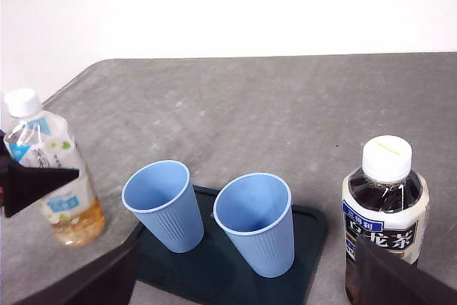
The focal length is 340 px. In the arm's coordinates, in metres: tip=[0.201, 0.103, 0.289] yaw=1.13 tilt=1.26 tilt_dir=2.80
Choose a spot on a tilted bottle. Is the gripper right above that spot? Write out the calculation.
Tilted bottle: at (66, 201)
Going straight down, the gripper lands: below the image
Offset right in the image ≈ -0.274 m
Offset up in the image ≈ 0.225 m
Image right, in the arm's axes = (cos(yaw), sin(yaw)) = (cos(1.13), sin(1.13)) = (0.427, 0.904)
Image up, in the arm's axes = (-sin(yaw), cos(yaw)) = (-0.904, 0.427)
Move = offset right × image right + offset up × image up = -0.274 × (0.427, 0.904) + 0.225 × (-0.904, 0.427) = (-0.320, -0.152) m
Target = tip + move = (0.201, 0.103) + (-0.320, -0.152) = (-0.119, -0.049) m
Length of the move = √((-0.320)² + (-0.152)²) = 0.354 m
Lined up (within 0.02 m)? 0.354 ≥ 0.02, so no
